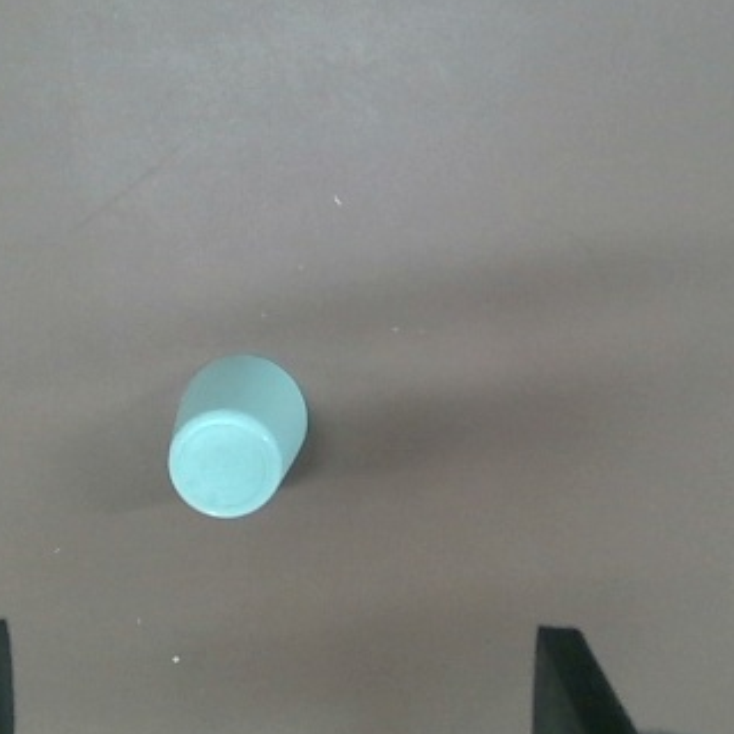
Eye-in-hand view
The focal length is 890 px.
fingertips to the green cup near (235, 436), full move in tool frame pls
Left by 3.8 cm; down by 2.6 cm; forward by 26.8 cm.
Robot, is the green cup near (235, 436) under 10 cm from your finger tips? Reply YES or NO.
NO.
